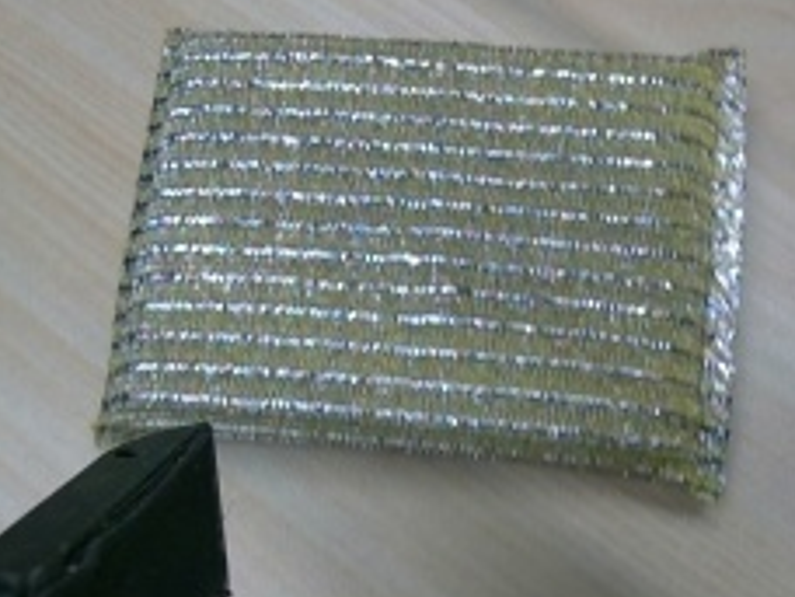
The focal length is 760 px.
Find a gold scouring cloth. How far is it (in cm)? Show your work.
Location: (434, 260)
Edge pixels: (135, 218), (736, 274)
Size in pixels = sqrt((736 - 135)**2 + (274 - 218)**2) = 604 px
Physical size ~ 12.9 cm
Depth = focal length * physical size / size in pixels = 760 * 12.9 / 604 = 16.2 cm
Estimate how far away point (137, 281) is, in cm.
16.1
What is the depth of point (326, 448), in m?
0.160
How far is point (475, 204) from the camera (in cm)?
15.8
